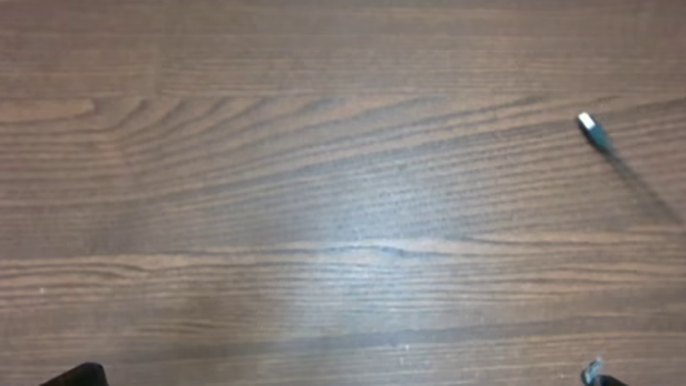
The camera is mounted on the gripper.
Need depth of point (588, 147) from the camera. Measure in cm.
Close to 41.9 cm.
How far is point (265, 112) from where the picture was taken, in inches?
The camera is 15.7 in from point (265, 112).
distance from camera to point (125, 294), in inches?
Roughly 14.1 in.
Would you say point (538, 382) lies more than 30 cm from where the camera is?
yep
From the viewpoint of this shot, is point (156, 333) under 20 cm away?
nope
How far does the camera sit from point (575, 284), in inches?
Roughly 15.4 in from the viewpoint.
